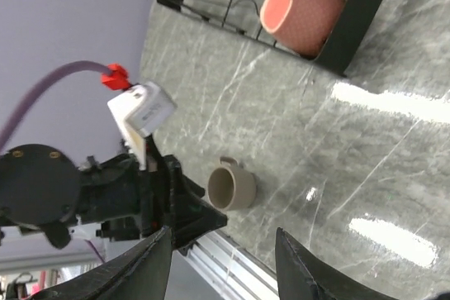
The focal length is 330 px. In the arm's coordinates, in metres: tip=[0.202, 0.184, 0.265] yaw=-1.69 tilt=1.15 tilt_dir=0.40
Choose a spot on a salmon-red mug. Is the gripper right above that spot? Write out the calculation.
Salmon-red mug: at (299, 24)
Spot straight below the gripper: (424, 222)
Gap right in the image ~ -0.071 m
Gap up in the image ~ 0.192 m
Image right, in the arm's axes = (cos(yaw), sin(yaw)) = (cos(-1.69), sin(-1.69)) = (-0.119, -0.993)
Image up, in the arm's axes = (-sin(yaw), cos(yaw)) = (0.993, -0.119)
Move = gap right * image right + gap up * image up = -0.071 * (-0.119, -0.993) + 0.192 * (0.993, -0.119) = (0.199, 0.048) m
Target = tip + move = (0.202, 0.184) + (0.199, 0.048) = (0.401, 0.232) m
Distance to move = sqrt(0.199**2 + 0.048**2) = 0.205 m
Lined up (within 0.02 m)? 0.205 >= 0.02, so no
